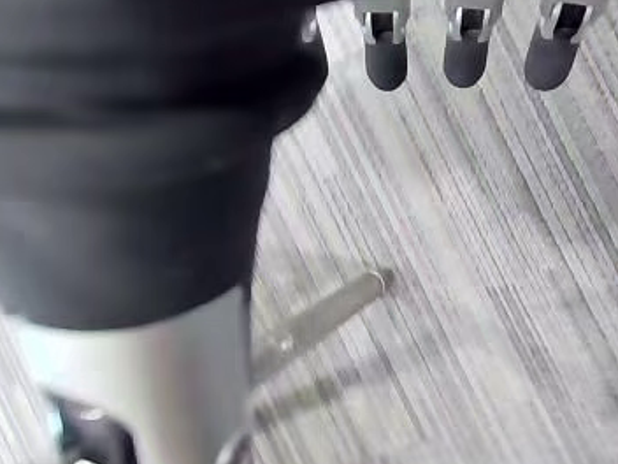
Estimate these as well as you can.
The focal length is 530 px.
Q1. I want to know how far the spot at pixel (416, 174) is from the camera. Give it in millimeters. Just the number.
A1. 609

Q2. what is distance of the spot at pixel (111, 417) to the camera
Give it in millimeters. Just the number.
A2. 98

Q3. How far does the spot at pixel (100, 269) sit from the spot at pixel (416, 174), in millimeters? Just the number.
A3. 563

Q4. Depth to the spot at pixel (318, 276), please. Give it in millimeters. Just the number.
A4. 707

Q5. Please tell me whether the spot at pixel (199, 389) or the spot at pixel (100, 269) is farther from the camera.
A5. spot at pixel (199, 389)

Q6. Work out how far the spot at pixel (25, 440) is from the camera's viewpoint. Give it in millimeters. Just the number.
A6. 1102

